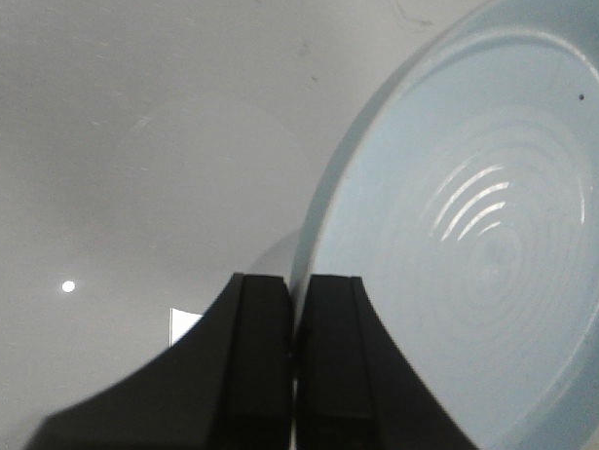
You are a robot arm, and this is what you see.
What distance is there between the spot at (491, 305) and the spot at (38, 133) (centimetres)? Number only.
19.8
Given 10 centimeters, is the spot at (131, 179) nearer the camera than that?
no
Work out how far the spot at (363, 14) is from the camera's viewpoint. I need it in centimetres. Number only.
28.7
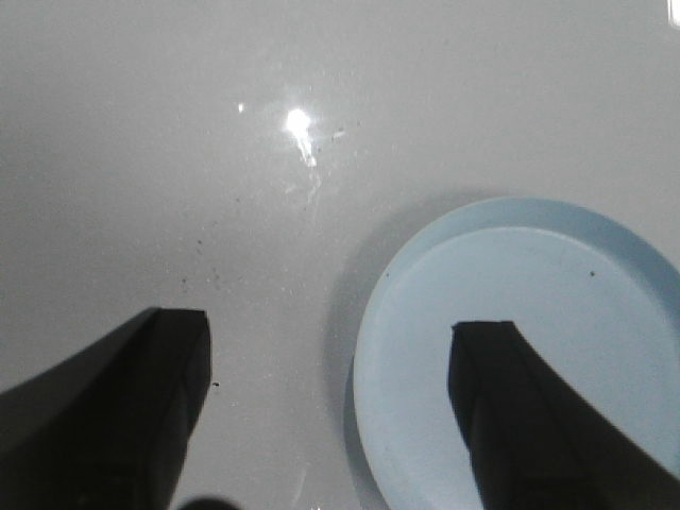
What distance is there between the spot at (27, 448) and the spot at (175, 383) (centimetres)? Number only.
2.4
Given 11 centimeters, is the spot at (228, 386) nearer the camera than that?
no
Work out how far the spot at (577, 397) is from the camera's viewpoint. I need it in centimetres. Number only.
8.5
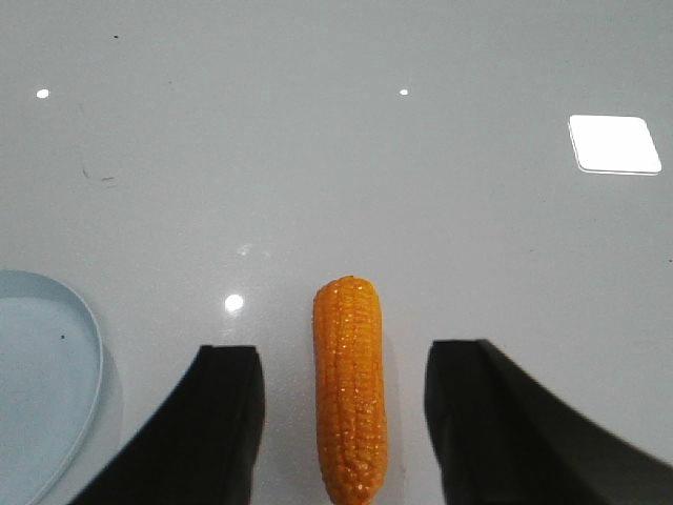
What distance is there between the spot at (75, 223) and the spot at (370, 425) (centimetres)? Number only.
28.9
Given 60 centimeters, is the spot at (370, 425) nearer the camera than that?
yes
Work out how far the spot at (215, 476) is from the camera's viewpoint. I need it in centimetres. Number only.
7.6
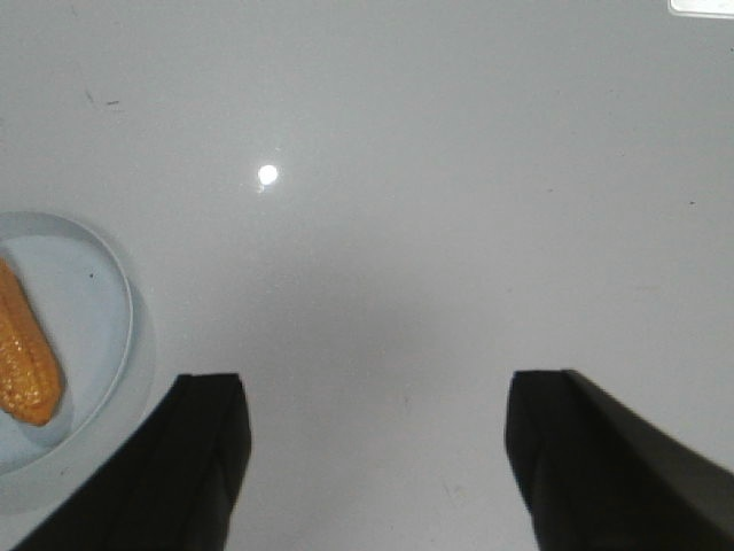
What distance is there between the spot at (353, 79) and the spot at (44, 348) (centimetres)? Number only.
29.9
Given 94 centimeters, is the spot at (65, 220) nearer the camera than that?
yes
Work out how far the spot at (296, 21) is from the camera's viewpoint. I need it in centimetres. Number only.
48.2
